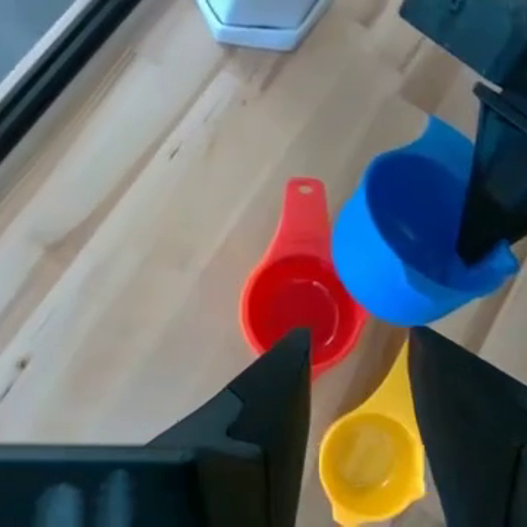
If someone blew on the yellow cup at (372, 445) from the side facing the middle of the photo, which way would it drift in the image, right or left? right
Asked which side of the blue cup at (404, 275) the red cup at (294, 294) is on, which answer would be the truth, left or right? left
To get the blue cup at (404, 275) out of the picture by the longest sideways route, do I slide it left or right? left
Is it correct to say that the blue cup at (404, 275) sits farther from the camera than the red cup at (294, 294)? no
